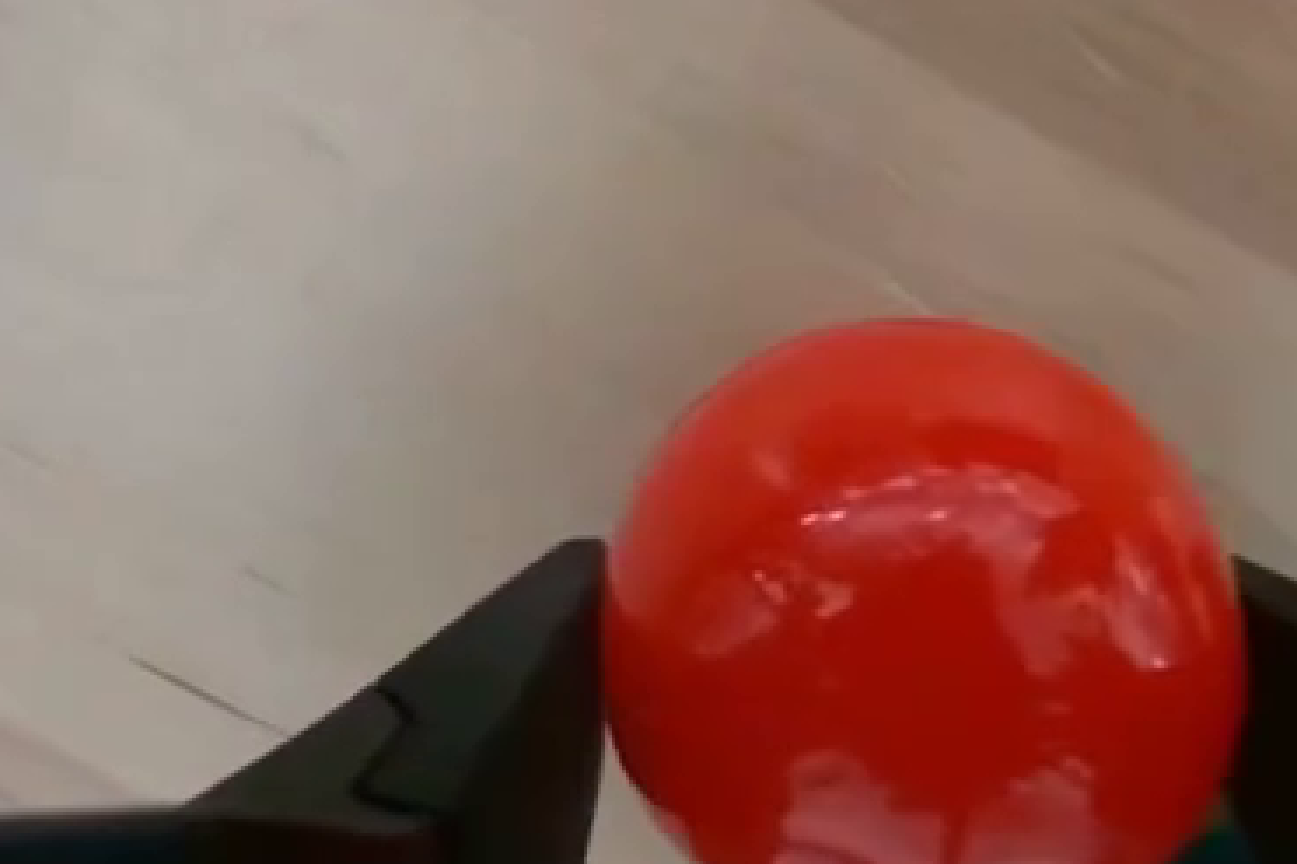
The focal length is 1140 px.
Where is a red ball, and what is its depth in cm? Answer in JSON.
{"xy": [928, 627], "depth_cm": 8.1}
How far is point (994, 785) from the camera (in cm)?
8.1
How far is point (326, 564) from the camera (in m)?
0.124
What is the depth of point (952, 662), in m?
0.081
